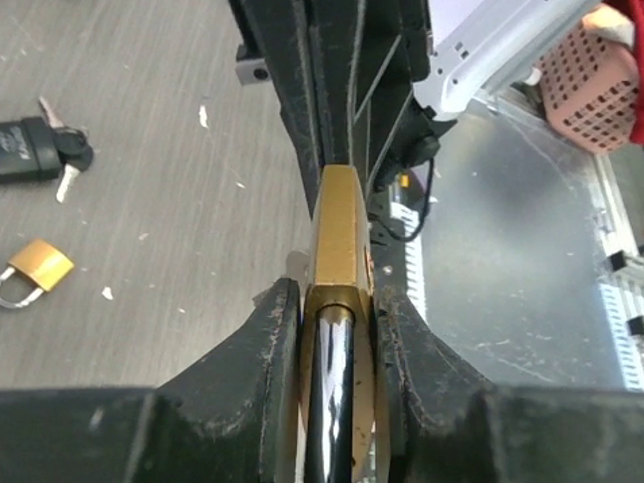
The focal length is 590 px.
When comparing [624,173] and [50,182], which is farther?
[624,173]

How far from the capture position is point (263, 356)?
0.09 m

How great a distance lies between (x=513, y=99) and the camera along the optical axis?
100.1 centimetres

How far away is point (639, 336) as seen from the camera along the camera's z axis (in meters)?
0.82

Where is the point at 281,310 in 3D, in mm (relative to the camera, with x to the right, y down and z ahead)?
(-8, 14, 120)

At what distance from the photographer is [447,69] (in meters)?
0.56

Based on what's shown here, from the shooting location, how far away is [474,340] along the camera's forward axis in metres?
0.67

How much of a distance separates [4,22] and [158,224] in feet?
0.82

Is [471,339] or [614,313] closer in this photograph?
[471,339]

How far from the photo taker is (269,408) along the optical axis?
0.262ft

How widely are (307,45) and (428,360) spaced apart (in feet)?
0.38

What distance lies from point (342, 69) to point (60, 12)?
0.55 meters

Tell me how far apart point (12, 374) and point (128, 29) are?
39.2cm

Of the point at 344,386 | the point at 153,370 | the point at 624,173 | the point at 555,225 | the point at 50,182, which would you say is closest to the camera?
the point at 344,386

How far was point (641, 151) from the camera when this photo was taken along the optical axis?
1232 millimetres

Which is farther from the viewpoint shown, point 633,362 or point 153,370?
point 633,362

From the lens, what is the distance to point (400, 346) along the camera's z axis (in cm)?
9.9

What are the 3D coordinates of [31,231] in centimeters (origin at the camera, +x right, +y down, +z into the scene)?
(-23.6, -0.8, 48.1)

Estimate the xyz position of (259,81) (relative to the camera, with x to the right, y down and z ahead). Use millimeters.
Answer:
(-26, -66, 241)

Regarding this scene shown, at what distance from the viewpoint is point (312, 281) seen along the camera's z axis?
4.65 inches

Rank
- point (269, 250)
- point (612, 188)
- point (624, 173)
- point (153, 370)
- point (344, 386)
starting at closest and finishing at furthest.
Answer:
point (344, 386), point (153, 370), point (269, 250), point (612, 188), point (624, 173)

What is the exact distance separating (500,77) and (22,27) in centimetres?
46.8

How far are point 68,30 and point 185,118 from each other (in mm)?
146
